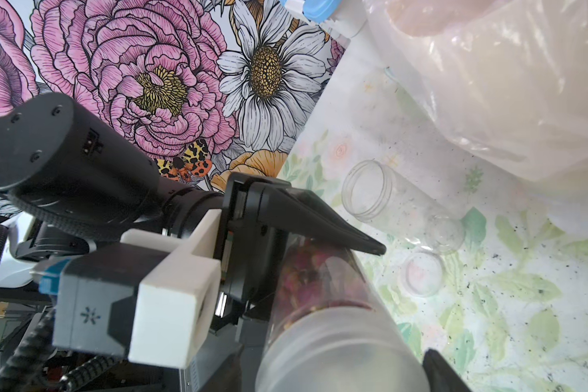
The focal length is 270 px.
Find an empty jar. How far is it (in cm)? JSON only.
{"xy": [393, 200], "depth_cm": 24.1}
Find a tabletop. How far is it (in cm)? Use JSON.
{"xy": [575, 292], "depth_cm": 25.8}
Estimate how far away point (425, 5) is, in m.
0.128
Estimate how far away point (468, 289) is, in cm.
32.4
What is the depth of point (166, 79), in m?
0.540
